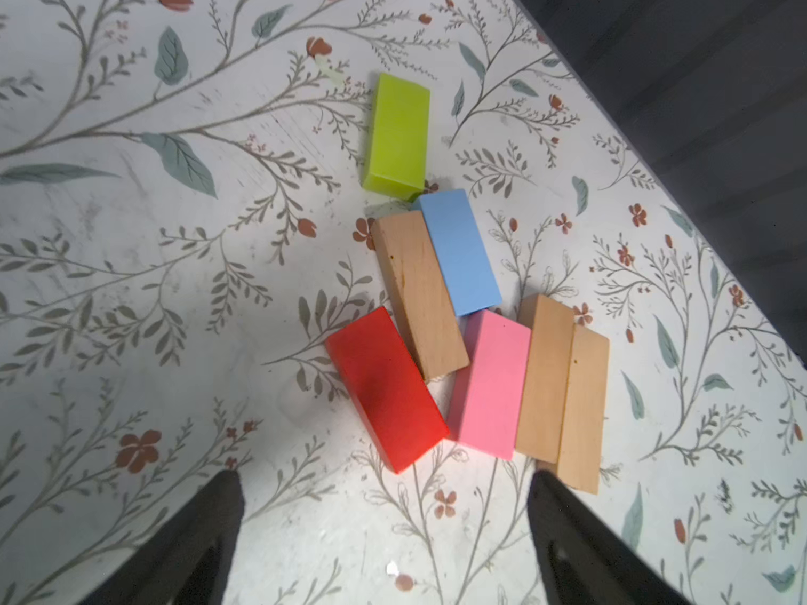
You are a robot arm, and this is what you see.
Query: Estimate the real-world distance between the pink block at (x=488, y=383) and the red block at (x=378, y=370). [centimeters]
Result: Around 5.4 cm
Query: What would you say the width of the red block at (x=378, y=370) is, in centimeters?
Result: Around 3.1 cm
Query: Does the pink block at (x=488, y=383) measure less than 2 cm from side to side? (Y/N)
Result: N
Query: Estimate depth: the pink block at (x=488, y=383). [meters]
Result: Around 0.168 m
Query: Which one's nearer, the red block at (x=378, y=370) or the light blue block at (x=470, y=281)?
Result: The red block
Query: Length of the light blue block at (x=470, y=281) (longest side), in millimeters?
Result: Around 60 mm
